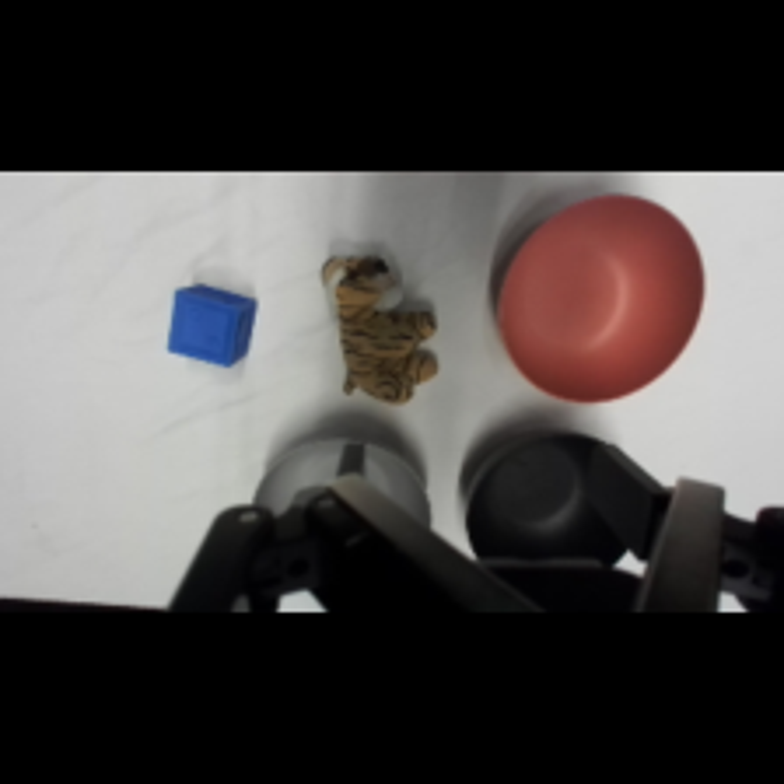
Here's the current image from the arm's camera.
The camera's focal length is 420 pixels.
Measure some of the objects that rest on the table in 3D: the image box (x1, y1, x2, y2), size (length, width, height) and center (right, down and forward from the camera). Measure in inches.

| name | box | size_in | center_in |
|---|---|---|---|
| tiger plush toy | [322, 259, 438, 406] | [4.9, 3.7, 3.2] | [-0.3, -2.3, 15.1] |
| blue cube | [168, 287, 256, 368] | [2.5, 2.5, 1.9] | [-6.4, -2.5, 15.6] |
| red bowl | [500, 196, 704, 402] | [6.8, 6.6, 2.2] | [7.4, -3.2, 15.6] |

